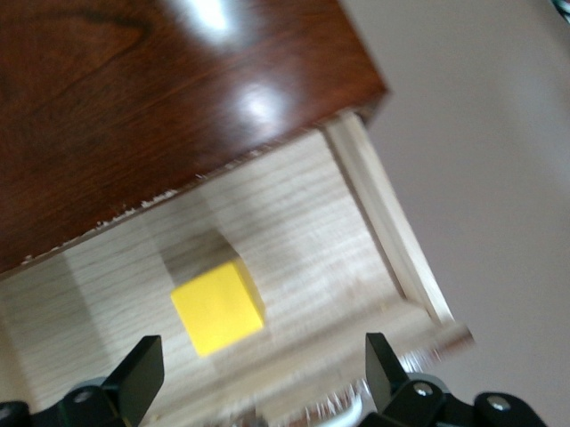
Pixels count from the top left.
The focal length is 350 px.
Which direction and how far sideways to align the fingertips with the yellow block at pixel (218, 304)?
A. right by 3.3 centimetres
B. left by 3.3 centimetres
B.

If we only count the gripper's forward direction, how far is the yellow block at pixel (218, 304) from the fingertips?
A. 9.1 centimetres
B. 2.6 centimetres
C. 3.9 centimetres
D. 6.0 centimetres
D.

